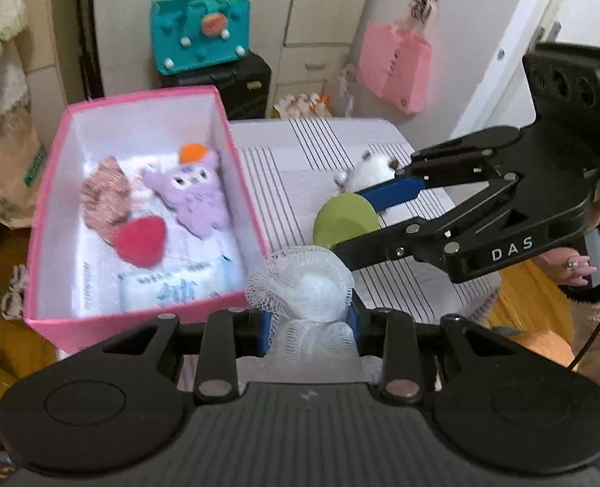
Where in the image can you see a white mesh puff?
(304, 287)

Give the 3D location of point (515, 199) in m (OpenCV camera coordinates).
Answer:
(0.103, -0.019, 0.126)

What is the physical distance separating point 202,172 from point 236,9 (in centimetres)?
65.7

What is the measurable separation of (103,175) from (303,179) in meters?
0.269

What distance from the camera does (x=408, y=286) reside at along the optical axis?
37.8 cm

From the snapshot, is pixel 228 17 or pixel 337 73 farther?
pixel 337 73

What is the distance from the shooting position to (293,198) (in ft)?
1.390

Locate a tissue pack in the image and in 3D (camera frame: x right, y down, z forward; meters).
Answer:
(175, 291), at (-0.123, 0.049, 0.298)

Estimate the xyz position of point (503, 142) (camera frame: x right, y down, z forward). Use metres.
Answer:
(0.132, -0.063, 0.168)

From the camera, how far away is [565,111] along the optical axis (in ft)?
0.402

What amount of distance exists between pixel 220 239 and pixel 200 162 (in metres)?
0.103

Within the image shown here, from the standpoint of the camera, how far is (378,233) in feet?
0.520

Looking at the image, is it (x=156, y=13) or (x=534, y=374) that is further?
(x=156, y=13)

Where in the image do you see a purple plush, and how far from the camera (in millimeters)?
(197, 195), 349 millimeters

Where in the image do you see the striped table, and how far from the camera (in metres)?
(304, 163), 0.468 metres

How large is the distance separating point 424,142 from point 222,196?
0.905 metres

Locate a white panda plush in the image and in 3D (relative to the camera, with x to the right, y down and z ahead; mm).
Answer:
[368, 169], at (88, -95, 399)

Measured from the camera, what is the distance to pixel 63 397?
0.045 metres

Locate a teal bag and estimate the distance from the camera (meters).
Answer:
[197,39], 0.724 meters

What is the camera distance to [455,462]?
38 mm

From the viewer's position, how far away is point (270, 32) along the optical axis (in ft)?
3.204

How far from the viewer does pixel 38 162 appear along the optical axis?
2.526 feet

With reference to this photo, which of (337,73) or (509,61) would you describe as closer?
(509,61)
